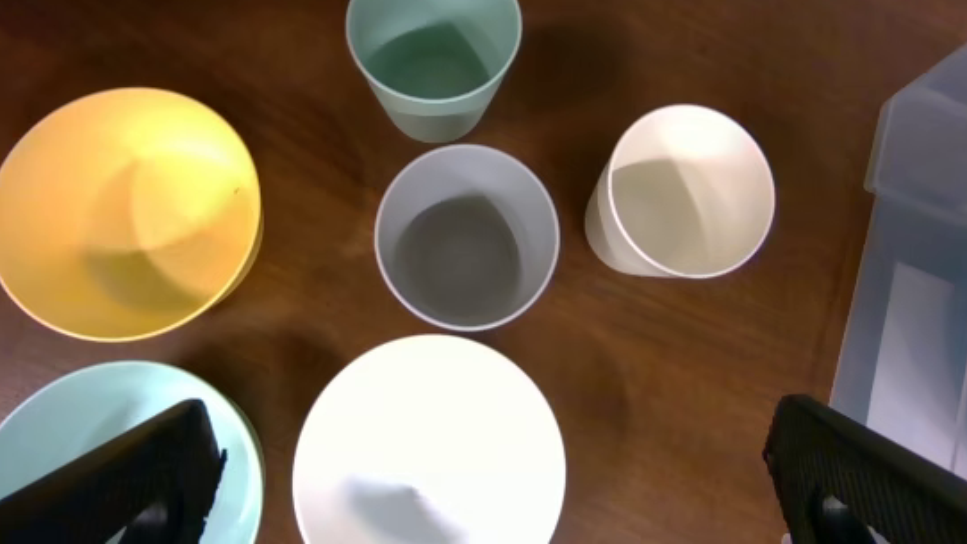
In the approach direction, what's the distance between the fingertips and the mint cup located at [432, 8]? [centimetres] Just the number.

24.5

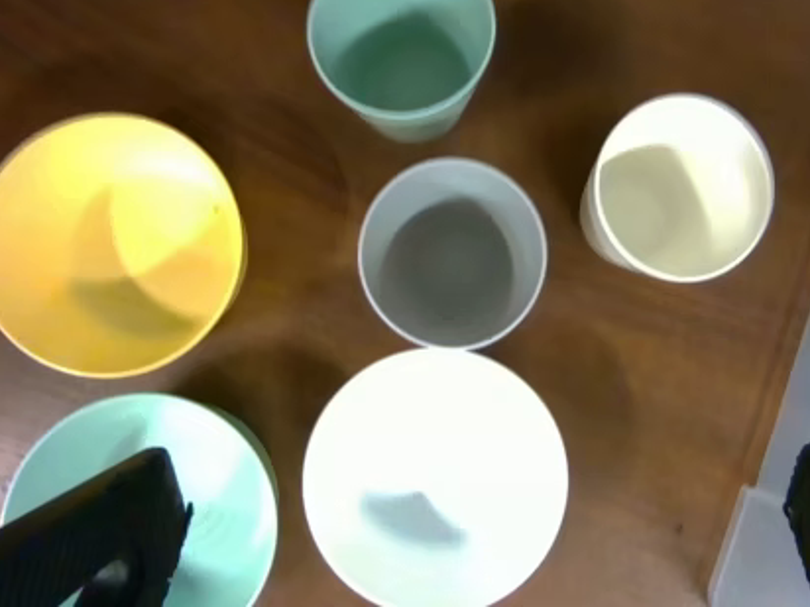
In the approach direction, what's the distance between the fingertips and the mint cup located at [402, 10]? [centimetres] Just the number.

26.1

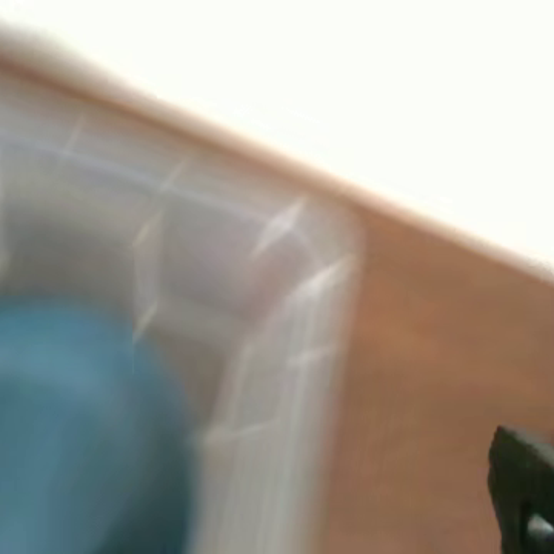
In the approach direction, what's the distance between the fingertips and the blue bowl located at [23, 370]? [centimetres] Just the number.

20.5

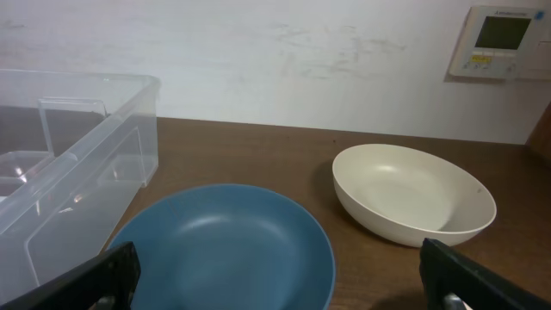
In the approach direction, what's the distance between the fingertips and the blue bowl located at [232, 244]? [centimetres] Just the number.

17.7

